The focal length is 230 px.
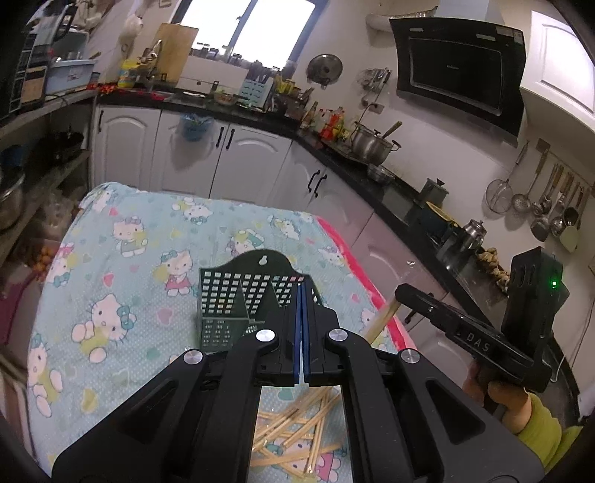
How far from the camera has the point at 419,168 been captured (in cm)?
118.3

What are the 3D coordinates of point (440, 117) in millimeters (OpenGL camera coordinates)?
(858, 711, -1035)

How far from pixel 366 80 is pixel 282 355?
6.733ft

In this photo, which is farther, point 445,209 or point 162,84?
point 162,84

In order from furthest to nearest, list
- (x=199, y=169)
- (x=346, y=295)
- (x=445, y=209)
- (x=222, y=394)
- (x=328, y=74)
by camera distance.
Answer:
(x=328, y=74) > (x=199, y=169) > (x=445, y=209) > (x=346, y=295) > (x=222, y=394)

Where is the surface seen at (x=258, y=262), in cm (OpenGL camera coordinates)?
(-5.4, -3.6, -31.6)

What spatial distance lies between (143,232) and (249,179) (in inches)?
41.65

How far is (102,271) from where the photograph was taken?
0.308 m

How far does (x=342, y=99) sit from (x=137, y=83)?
170.9cm

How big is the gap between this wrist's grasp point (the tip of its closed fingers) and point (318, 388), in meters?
0.281

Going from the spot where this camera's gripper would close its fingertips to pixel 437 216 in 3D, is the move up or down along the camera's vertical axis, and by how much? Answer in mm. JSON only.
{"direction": "up", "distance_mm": 106}

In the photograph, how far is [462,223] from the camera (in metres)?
0.940

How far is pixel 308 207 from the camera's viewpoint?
3.813 ft

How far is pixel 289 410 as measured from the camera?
0.877 ft

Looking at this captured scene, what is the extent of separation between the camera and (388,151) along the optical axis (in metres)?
1.129

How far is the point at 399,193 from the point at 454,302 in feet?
2.226

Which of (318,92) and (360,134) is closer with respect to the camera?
(360,134)

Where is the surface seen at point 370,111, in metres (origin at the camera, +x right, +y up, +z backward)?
(0.570, 0.970, -1.519)

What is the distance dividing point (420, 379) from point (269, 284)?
30.5 centimetres

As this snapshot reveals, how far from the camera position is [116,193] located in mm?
467

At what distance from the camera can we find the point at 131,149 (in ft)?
3.240

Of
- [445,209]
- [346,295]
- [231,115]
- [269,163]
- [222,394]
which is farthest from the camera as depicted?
[269,163]

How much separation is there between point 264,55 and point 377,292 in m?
1.885

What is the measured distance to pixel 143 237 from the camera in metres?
0.421

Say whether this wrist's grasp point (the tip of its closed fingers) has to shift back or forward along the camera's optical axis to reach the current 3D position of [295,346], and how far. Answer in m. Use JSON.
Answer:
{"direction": "back", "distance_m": 0.055}

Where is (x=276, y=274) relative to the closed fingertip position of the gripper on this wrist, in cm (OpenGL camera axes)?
(-3.1, -2.1, -21.1)

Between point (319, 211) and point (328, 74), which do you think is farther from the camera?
point (328, 74)
